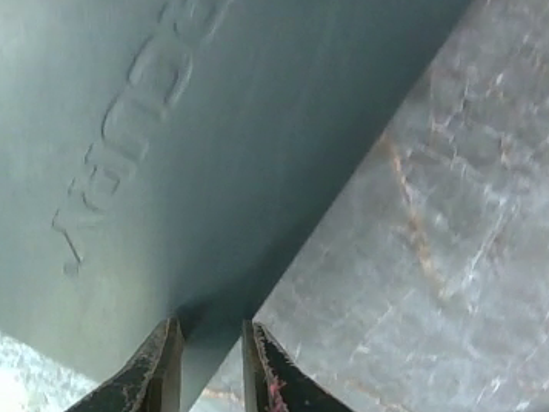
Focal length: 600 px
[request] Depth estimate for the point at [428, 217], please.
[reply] About 0.171 m from the camera.
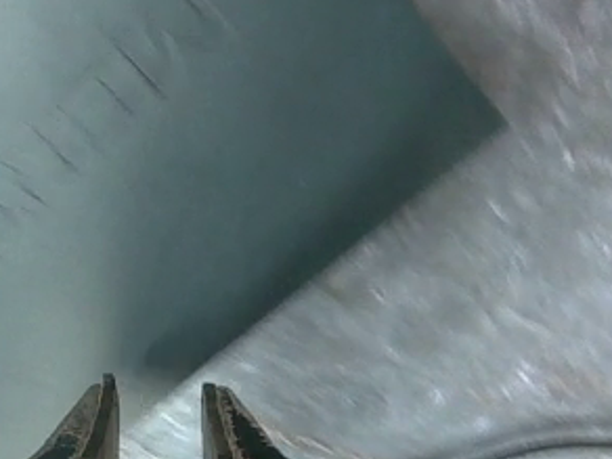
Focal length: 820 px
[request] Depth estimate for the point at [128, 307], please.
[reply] About 0.151 m from the camera.
